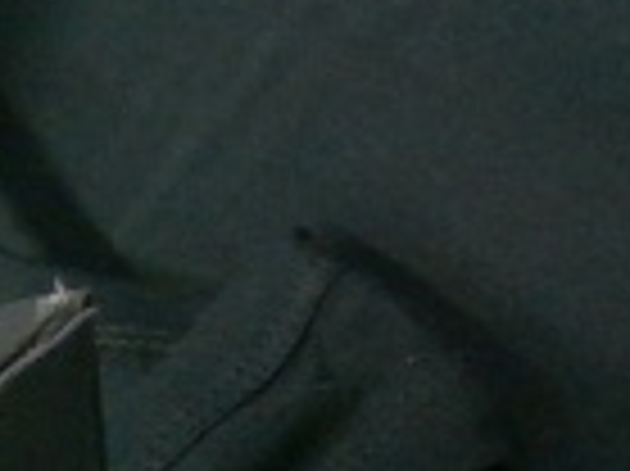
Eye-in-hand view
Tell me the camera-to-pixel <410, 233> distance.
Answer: 16.3 centimeters
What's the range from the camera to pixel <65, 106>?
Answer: 21.6 centimeters
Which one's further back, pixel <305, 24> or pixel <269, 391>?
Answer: pixel <305, 24>
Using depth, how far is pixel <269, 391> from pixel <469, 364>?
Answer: 3.4 centimeters
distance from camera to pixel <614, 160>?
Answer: 15.0 centimeters
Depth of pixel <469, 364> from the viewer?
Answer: 14.7 centimeters
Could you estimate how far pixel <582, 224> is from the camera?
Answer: 14.8 centimeters
